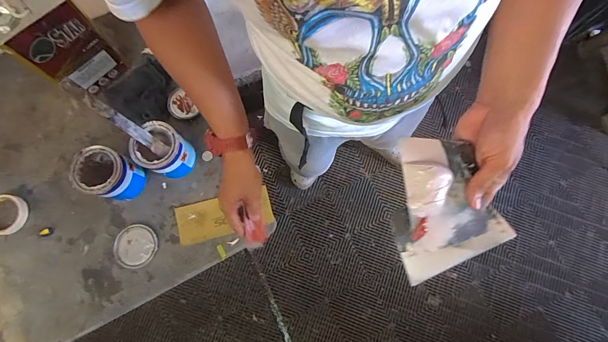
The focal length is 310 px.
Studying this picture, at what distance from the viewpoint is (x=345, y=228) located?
135.6 cm

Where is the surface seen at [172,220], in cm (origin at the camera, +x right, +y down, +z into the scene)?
(-32.3, 12.1, 75.1)

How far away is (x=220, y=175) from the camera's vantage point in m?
0.777

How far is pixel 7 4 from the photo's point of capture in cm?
58.3

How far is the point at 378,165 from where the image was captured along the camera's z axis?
55.85 inches

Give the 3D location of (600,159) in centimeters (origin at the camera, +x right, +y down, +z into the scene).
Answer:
(145.0, -5.6, 152.4)

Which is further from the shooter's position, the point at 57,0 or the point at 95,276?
the point at 95,276

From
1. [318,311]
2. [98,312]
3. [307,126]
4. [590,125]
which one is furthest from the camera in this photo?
[590,125]

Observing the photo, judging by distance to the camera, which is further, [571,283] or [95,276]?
[571,283]

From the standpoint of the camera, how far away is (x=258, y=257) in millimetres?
1343

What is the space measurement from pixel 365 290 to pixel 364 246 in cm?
18.3

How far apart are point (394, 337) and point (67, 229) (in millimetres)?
1236

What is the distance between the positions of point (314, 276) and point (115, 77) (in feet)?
3.388

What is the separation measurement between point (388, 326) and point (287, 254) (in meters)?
0.519

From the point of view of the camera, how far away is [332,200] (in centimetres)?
138.5

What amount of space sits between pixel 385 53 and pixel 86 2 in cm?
84.9

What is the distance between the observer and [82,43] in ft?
2.234

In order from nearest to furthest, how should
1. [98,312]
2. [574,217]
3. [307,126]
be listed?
[307,126] → [98,312] → [574,217]

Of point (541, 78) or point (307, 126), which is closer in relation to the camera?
point (541, 78)

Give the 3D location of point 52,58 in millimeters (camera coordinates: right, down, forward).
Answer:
(-548, -245, 660)

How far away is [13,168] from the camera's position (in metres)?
0.772

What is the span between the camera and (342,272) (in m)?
1.333

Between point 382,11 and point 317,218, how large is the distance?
1172 millimetres
